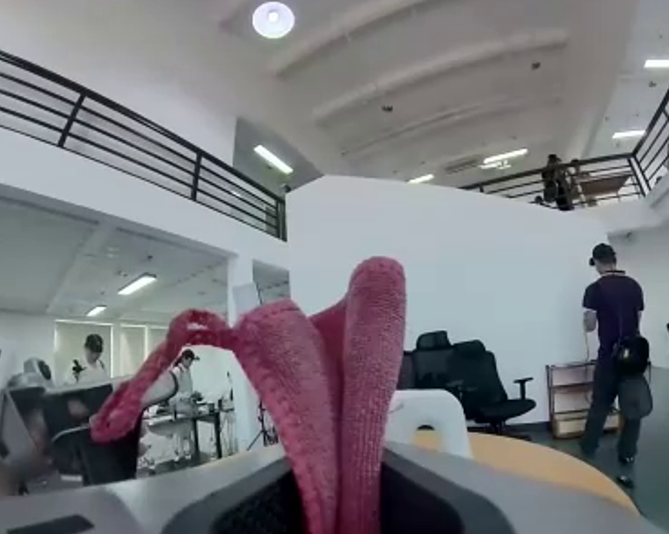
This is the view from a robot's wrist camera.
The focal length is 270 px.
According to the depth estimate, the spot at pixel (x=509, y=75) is 4.7 metres from the camera.
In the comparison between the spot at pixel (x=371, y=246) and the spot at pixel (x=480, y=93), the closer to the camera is the spot at pixel (x=371, y=246).
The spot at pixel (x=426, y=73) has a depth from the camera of 4.8 metres.
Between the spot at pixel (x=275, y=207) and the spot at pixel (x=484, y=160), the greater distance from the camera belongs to the spot at pixel (x=484, y=160).
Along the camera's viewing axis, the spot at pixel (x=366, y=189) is 3.9 metres out.
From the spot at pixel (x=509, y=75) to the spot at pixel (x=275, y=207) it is 5.6 metres.
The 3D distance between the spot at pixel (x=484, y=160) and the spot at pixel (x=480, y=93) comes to 2.3 metres.
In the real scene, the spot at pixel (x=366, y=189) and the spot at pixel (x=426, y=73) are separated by 3.2 metres, point to point.
